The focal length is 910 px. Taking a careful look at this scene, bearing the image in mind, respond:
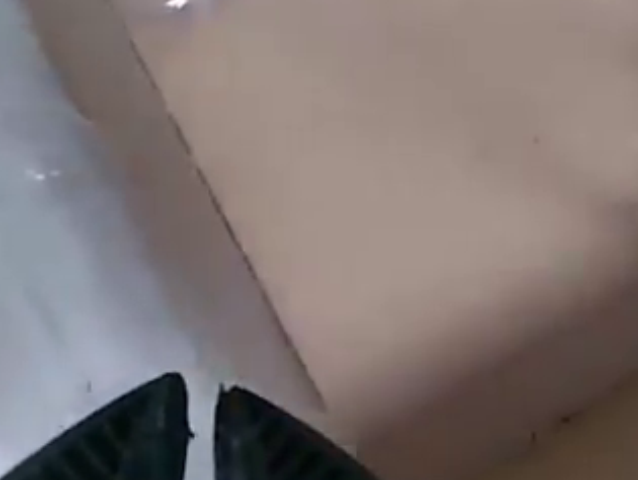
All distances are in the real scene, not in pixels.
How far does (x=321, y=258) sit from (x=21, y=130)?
0.241 ft

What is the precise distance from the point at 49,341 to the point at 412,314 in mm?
87

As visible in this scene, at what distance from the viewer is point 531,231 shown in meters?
0.236

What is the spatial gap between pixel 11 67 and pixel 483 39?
116mm

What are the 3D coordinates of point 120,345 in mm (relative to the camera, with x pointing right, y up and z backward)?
(-42, -22, -189)

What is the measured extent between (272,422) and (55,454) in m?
0.032

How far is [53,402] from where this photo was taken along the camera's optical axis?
0.182m

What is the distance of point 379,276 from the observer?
0.221 meters

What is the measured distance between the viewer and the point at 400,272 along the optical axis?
0.731 feet

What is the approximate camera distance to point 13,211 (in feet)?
0.601

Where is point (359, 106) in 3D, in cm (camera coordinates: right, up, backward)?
(1.0, 3.2, -22.4)

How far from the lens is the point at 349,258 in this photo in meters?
0.219

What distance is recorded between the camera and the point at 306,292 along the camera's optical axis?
214 mm

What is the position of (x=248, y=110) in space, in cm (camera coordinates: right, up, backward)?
(-1.7, 3.0, -21.4)

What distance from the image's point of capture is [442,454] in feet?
0.725

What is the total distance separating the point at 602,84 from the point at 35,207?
0.488 ft

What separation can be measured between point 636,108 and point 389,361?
0.315ft

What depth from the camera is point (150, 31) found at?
20.8cm
